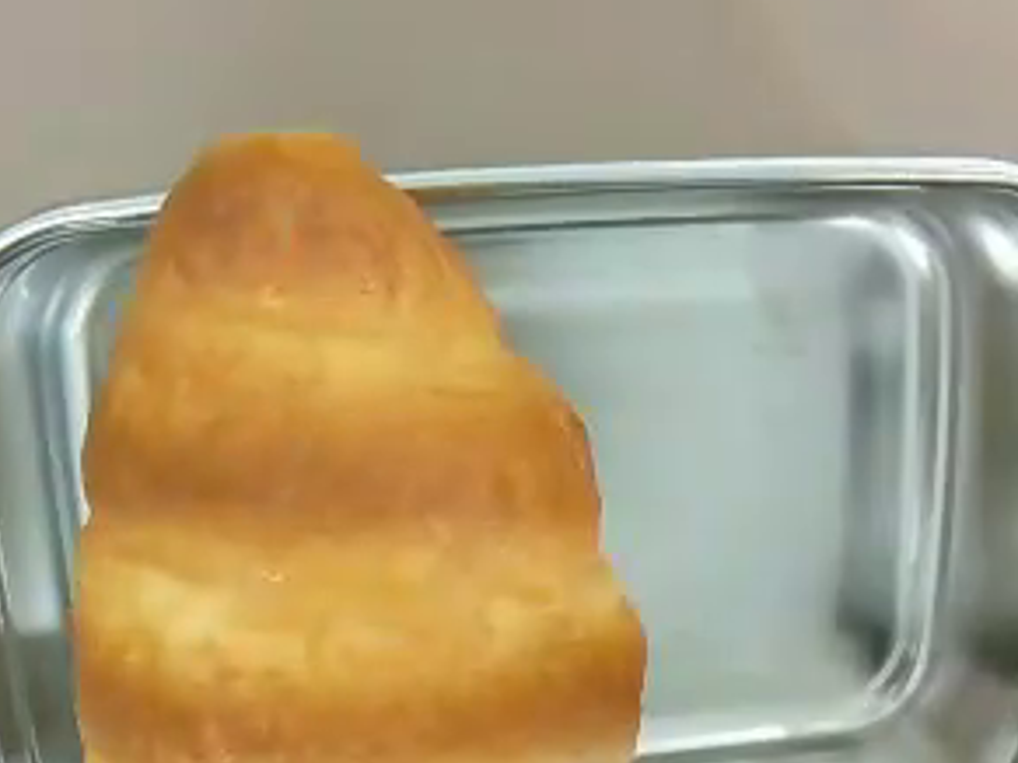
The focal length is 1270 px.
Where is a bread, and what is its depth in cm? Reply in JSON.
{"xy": [351, 649], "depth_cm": 9.7}
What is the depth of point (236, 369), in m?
0.102
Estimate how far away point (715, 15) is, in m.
0.211
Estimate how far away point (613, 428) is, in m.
0.229
